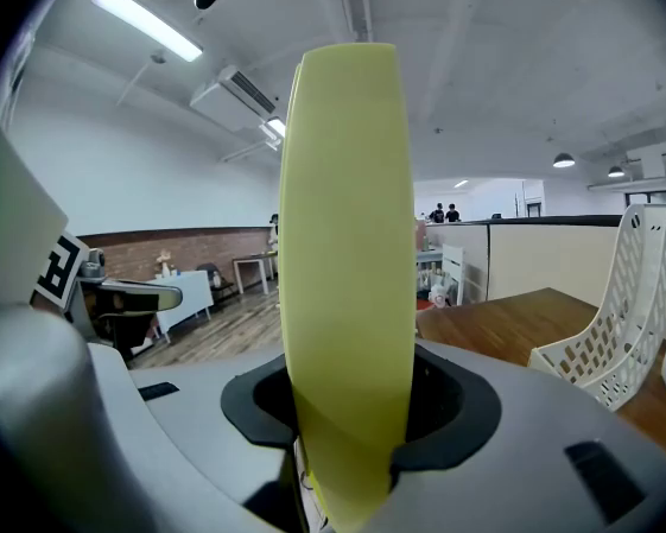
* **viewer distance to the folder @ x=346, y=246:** 5.7 centimeters
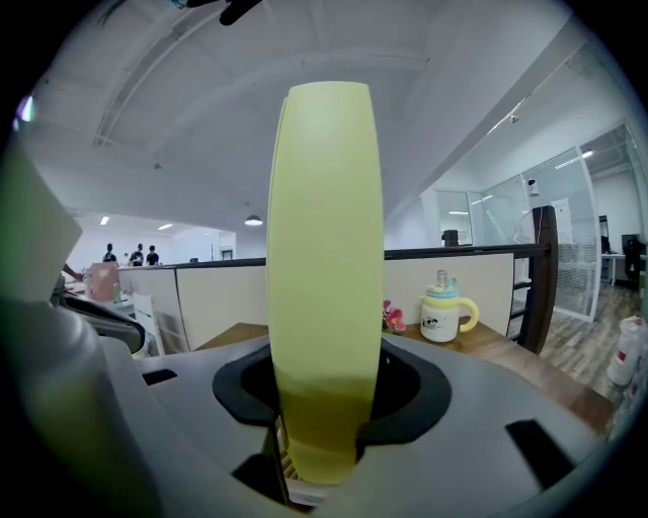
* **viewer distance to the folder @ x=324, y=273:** 5.8 centimeters
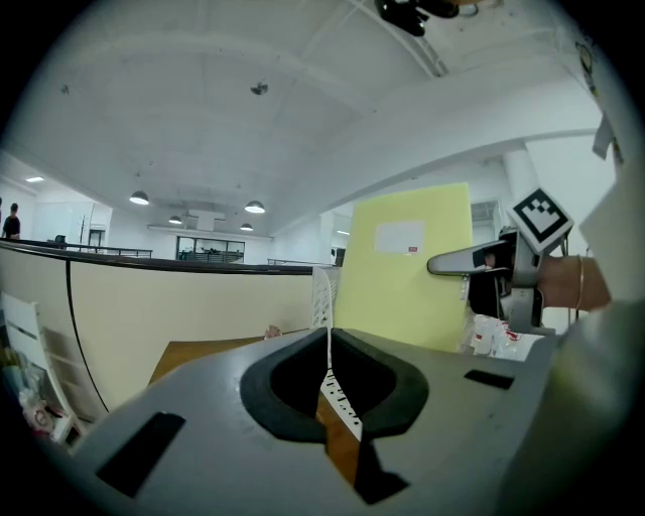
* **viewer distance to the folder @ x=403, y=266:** 21.9 centimeters
